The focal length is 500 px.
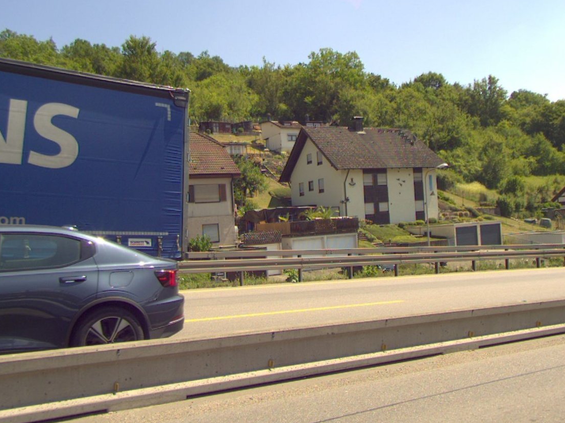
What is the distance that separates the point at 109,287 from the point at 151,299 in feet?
1.54

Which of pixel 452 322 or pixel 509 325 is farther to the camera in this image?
pixel 509 325

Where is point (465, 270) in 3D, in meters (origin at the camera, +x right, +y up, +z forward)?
(6.07, -1.89, 17.07)

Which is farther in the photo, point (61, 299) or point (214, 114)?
point (214, 114)

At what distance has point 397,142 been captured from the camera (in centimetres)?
5535

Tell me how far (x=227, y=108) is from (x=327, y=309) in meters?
3.95

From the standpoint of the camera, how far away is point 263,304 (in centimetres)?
933

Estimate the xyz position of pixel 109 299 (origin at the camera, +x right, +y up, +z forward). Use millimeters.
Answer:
(-1730, -844, 4908)

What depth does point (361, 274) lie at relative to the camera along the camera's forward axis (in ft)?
50.4

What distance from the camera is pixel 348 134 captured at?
5378 centimetres

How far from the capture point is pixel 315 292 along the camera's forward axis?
36.8 ft

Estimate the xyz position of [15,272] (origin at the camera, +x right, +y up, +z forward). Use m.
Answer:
(-2.41, -0.53, 4.40)

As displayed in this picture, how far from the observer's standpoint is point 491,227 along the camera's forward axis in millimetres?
46820

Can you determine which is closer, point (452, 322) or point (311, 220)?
point (452, 322)

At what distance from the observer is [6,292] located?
4.36m

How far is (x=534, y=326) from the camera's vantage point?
23.7 feet

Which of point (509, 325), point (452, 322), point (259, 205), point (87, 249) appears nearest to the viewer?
point (87, 249)

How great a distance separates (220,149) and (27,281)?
204 inches

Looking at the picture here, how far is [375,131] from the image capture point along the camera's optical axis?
5616cm

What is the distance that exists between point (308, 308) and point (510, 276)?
8.88 meters

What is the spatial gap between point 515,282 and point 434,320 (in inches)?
332

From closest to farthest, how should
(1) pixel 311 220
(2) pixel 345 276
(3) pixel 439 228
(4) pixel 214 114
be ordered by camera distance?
(4) pixel 214 114 → (2) pixel 345 276 → (1) pixel 311 220 → (3) pixel 439 228

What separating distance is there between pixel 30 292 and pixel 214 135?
519 centimetres
